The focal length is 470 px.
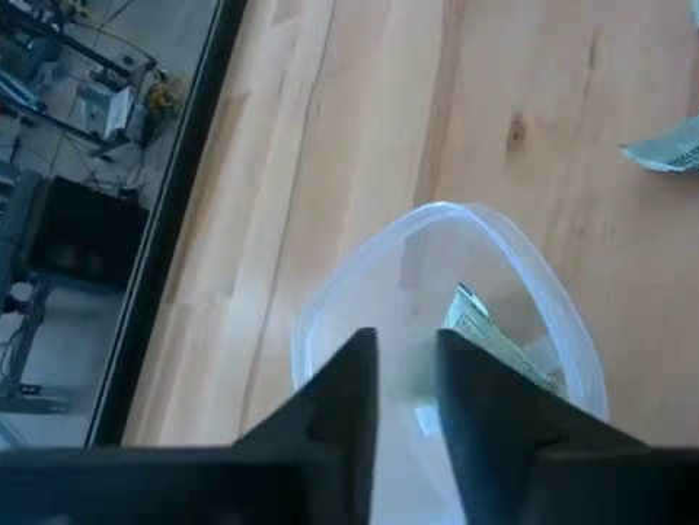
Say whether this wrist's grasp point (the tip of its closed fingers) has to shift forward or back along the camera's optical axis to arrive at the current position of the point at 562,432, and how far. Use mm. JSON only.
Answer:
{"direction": "back", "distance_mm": 49}

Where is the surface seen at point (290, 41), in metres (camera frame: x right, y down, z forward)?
(-0.043, -0.161, 0.347)

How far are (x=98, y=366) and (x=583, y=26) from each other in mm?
2728

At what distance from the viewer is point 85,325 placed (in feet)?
8.921

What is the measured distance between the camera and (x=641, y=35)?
0.170 m

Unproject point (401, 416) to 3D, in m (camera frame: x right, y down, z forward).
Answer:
(0.021, 0.063, 0.193)

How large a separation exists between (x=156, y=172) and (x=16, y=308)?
111.5 centimetres

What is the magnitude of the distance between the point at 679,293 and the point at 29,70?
12.169 ft

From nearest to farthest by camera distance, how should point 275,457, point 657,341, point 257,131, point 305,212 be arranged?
point 275,457, point 657,341, point 305,212, point 257,131

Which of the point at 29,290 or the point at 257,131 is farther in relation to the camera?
the point at 29,290

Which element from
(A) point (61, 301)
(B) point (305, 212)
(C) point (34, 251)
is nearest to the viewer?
(B) point (305, 212)

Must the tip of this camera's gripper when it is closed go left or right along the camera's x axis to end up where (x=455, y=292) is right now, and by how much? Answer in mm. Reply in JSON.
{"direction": "right", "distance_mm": 30}

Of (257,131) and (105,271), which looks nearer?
(257,131)

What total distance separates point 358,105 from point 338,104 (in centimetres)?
1.9

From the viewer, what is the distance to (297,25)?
0.347m

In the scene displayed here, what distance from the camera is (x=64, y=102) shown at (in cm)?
325.3

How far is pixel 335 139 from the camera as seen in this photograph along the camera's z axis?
0.277 m

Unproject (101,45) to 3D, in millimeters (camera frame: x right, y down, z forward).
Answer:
(-1748, -1523, 3364)

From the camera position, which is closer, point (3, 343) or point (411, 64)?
point (411, 64)

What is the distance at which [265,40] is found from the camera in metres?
0.375

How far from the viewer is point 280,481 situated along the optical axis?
1.38 inches

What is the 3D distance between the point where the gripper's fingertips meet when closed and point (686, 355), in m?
0.089

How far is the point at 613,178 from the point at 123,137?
3.144 metres

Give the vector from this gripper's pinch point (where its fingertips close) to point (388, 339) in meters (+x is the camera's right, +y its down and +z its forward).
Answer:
(0.004, 0.014, 0.100)

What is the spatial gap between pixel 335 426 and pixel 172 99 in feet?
9.915

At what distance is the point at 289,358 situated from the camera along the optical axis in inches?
9.85

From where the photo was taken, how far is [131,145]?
2956 millimetres
